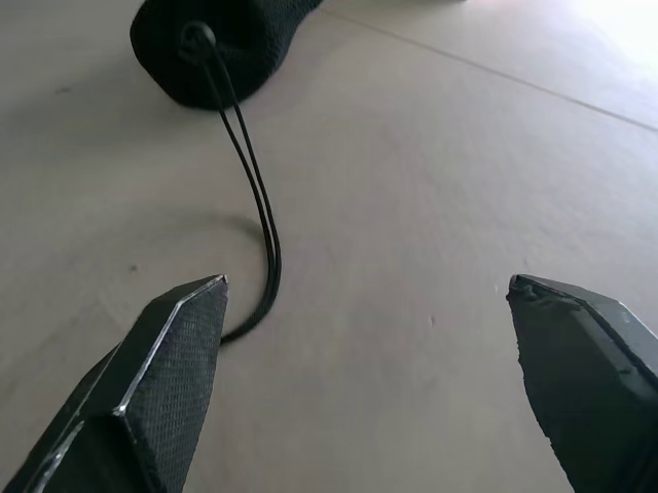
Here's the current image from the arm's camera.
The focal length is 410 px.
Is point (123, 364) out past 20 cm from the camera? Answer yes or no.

No.

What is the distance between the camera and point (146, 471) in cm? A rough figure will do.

6

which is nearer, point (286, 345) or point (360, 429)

point (360, 429)

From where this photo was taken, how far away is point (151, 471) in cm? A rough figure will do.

6

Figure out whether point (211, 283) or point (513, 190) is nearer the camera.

point (211, 283)

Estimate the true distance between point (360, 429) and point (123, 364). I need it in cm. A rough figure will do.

9

